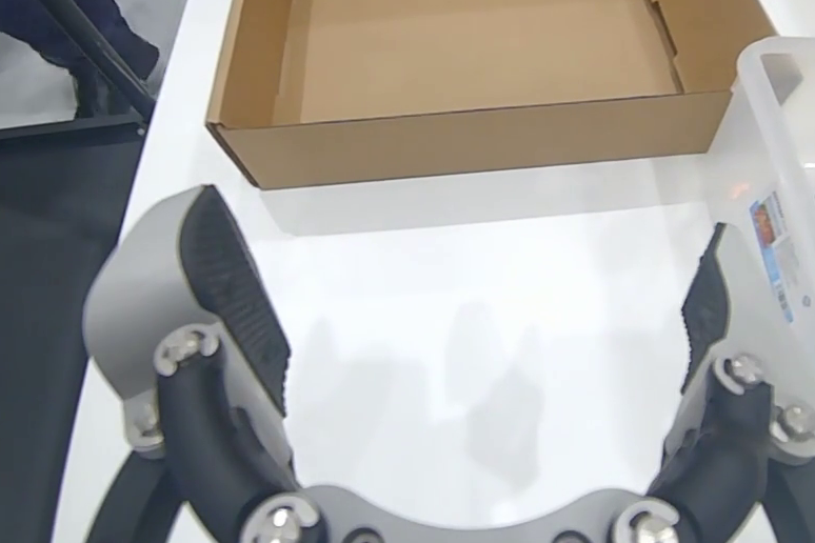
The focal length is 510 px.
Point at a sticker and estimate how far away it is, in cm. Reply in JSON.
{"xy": [768, 215], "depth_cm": 23.2}
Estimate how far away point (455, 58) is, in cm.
36.7
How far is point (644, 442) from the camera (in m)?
0.246
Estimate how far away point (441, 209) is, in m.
0.308
